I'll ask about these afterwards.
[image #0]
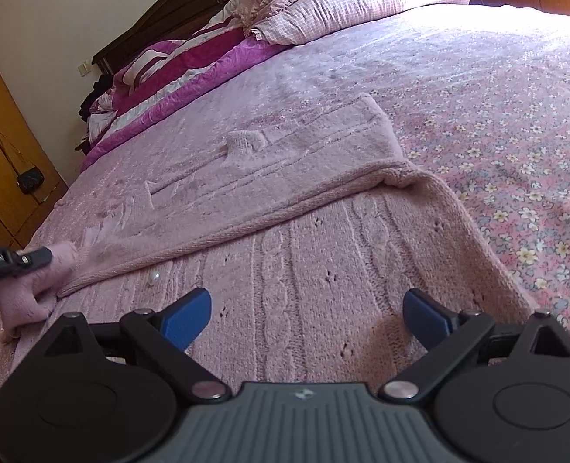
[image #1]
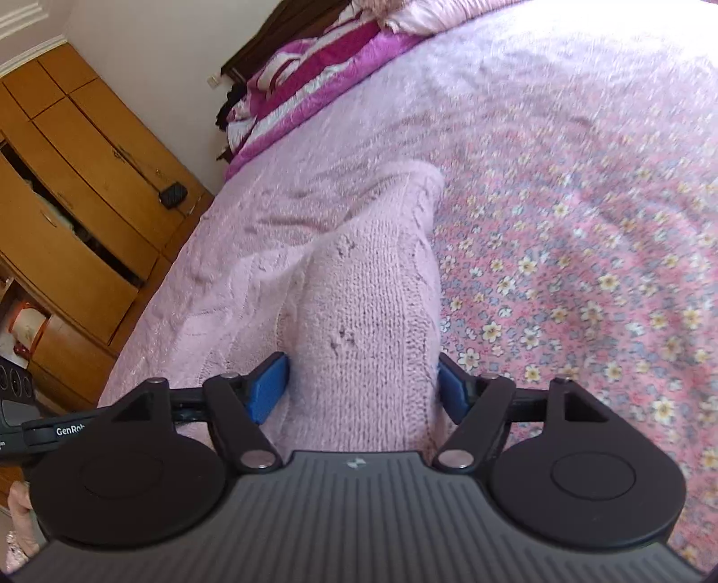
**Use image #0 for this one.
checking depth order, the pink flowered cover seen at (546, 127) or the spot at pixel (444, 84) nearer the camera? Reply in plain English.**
Of the pink flowered cover seen at (546, 127) and the spot at pixel (444, 84), the lower depth value goes to the pink flowered cover seen at (546, 127).

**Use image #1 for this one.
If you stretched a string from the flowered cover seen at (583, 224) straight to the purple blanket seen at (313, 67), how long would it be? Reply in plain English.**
distance from the flowered cover seen at (583, 224) to the purple blanket seen at (313, 67) is roughly 64.3 inches

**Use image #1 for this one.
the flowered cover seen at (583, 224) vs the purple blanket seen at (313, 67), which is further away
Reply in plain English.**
Measured from the camera, the farther of the flowered cover seen at (583, 224) and the purple blanket seen at (313, 67) is the purple blanket.

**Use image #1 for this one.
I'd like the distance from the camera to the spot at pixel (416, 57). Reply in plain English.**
The camera is separated from the spot at pixel (416, 57) by 31.9 inches.

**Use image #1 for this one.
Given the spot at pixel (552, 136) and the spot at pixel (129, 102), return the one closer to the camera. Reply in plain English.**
Of the two, the spot at pixel (552, 136) and the spot at pixel (129, 102), the one nearest the camera is the spot at pixel (552, 136).

